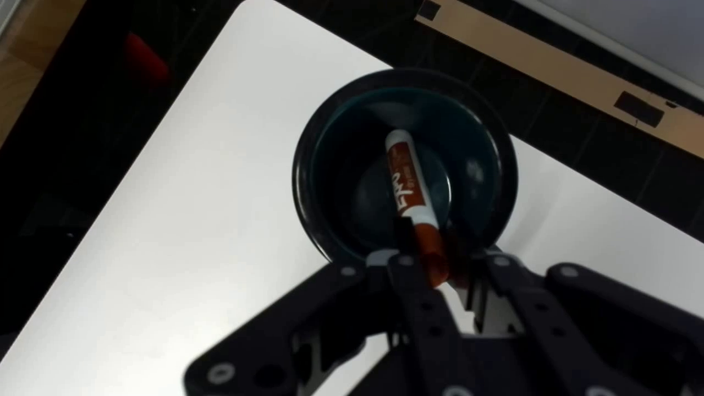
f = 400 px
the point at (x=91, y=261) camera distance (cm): 27.5
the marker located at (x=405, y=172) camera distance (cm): 20.5
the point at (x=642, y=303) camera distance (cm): 10.5
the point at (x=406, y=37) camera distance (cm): 108.8
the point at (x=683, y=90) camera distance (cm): 104.7
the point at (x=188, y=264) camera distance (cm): 27.4
